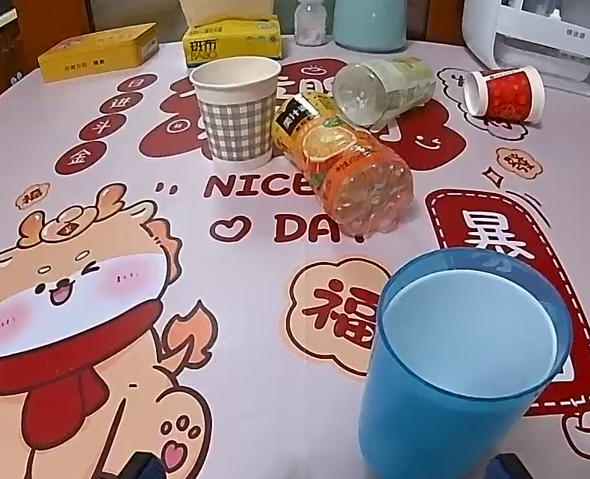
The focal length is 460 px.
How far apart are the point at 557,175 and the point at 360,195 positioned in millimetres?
245

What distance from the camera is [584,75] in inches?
23.54

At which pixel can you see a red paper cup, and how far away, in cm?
(505, 94), 45.4 cm

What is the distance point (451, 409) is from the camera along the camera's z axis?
12.3cm

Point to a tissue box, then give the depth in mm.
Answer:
[233,38], 592 mm

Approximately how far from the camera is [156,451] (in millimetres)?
205

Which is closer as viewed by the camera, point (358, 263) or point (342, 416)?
point (342, 416)

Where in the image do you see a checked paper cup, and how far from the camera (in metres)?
[237,109], 0.348 metres

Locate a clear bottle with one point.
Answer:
[386, 90]

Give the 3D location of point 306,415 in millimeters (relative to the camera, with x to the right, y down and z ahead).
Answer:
(5, 88, 220)

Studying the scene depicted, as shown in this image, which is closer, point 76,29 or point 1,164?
point 1,164

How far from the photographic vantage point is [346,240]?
0.32 meters

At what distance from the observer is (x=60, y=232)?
34.3 centimetres

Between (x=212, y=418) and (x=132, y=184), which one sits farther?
(x=132, y=184)

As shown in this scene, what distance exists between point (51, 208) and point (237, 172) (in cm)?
17.0

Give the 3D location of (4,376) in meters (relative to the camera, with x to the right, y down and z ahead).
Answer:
(-0.185, 0.075, 0.239)

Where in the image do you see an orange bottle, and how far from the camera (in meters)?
(345, 161), 0.294 meters

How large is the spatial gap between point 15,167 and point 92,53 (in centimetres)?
28.5

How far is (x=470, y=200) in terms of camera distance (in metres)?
0.36

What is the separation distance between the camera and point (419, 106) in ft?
1.65

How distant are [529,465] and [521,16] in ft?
1.91

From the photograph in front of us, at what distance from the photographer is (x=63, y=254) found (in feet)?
1.05

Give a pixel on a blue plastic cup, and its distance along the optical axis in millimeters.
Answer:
[453, 377], 132 millimeters
